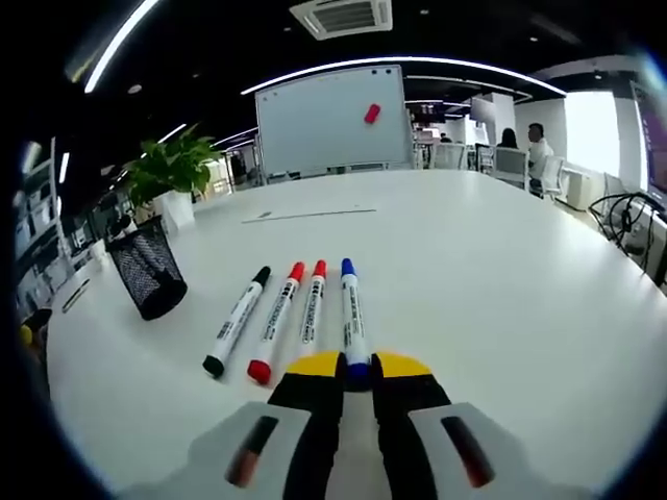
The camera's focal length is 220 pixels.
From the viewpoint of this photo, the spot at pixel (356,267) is 22.6 centimetres away.
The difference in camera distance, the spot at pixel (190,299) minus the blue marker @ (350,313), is 5.2 centimetres.
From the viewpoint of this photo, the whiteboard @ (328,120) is 106.7 centimetres away.
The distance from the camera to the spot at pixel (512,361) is 9.7 centimetres.
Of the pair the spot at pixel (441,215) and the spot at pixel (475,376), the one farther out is the spot at pixel (441,215).
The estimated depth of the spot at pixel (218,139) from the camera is 406.6 centimetres.
